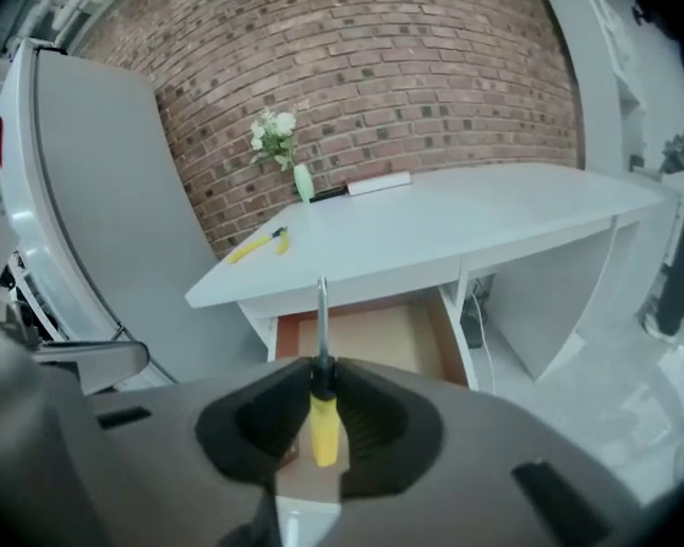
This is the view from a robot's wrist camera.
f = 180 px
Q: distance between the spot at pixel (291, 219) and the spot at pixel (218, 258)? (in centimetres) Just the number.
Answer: 60.8
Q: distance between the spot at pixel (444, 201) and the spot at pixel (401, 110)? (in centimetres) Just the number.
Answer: 55.0
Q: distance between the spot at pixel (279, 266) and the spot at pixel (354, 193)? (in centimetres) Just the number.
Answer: 33.2
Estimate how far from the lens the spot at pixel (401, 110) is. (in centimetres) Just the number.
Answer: 52.6
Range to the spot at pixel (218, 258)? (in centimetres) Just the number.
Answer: 77.1
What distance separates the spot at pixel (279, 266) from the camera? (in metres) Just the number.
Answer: 0.193
